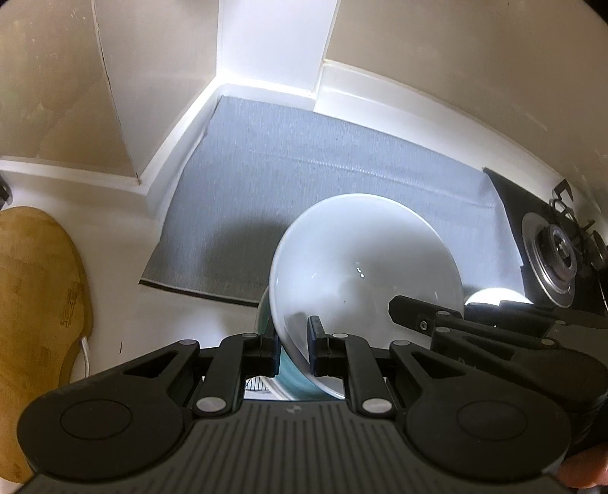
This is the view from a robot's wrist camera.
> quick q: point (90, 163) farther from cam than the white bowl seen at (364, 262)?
yes
